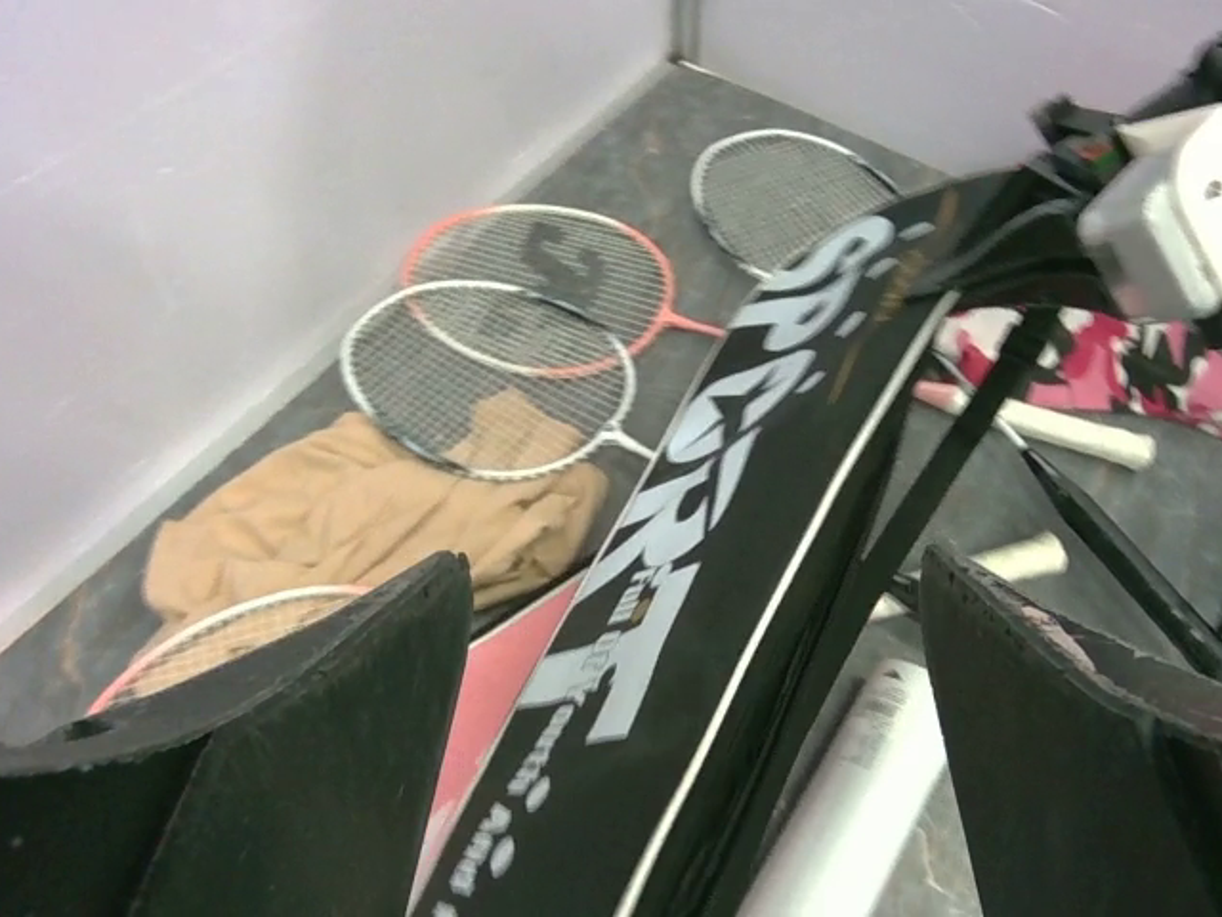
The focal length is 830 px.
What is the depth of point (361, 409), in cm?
63.9
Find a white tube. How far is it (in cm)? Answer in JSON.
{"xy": [842, 839], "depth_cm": 46.7}
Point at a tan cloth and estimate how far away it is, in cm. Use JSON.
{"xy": [337, 511], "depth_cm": 57.3}
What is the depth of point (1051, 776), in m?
0.091
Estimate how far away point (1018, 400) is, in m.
0.693
